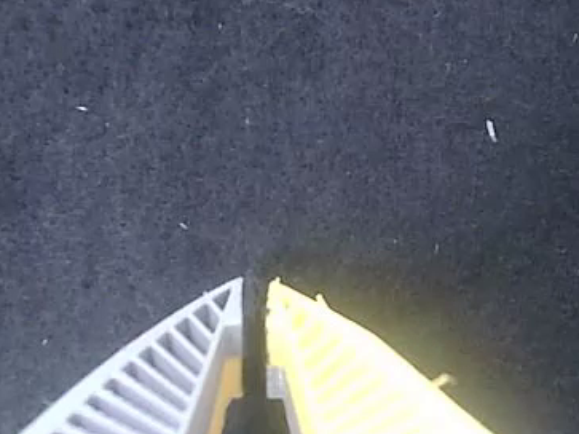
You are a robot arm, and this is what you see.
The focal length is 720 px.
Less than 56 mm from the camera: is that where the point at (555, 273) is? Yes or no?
no
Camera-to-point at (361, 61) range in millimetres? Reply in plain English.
Looking through the camera, the point at (361, 61) is about 139 mm away.
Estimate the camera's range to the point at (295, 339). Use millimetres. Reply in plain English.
The z-distance from the camera to the point at (295, 339) is 113 mm.
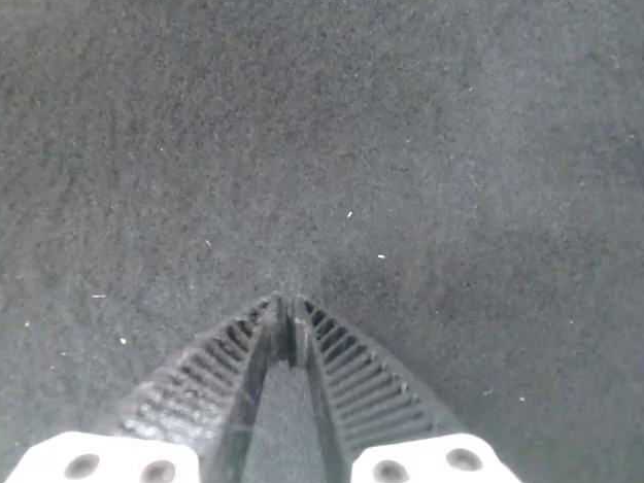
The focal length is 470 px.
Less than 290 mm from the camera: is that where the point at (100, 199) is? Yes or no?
yes
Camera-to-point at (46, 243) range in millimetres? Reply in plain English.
Looking through the camera, the point at (46, 243) is about 152 mm away.
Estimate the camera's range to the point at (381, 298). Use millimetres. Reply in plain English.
The z-distance from the camera to the point at (381, 298) is 152 mm.
